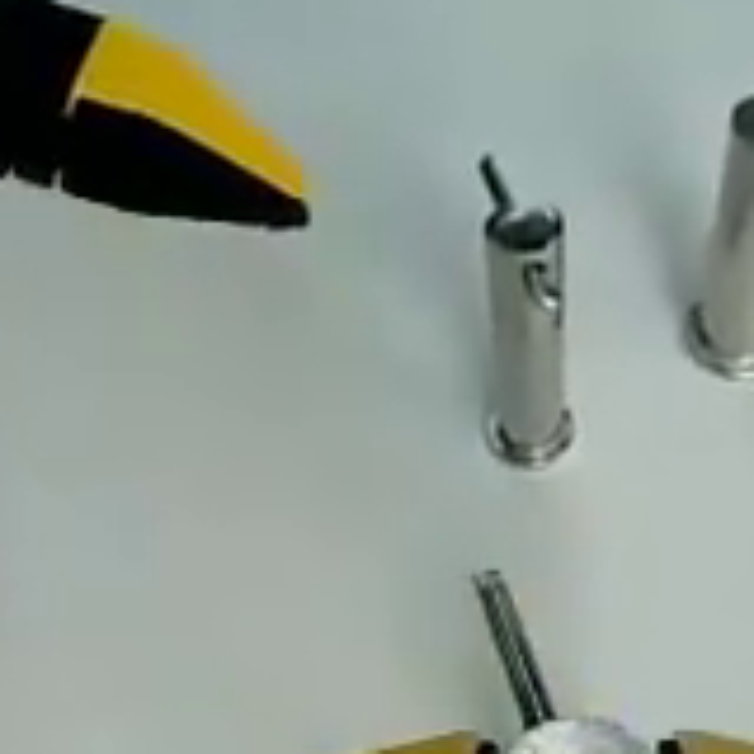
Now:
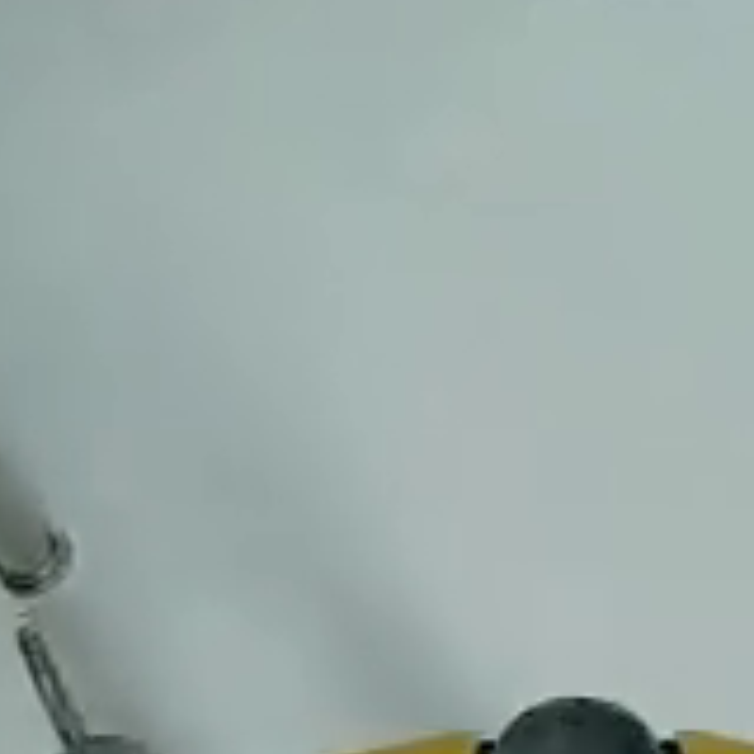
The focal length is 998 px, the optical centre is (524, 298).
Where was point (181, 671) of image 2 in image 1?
[661, 590]
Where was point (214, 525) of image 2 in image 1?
[712, 453]
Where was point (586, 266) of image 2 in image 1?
out of view
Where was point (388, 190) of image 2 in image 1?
out of view
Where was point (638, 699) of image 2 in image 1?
out of view
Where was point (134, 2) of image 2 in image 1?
out of view
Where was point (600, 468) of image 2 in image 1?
out of view
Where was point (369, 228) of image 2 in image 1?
out of view
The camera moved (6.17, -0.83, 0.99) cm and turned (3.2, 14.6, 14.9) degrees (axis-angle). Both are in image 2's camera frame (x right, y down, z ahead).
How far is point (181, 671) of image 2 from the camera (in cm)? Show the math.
Match in image 1: (661, 590)
Lens distortion: too large to triangulate
Depth: about 17.8 cm
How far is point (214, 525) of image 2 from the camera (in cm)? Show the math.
Match in image 1: (712, 453)
Lens distortion: too large to triangulate
Depth: about 20.2 cm
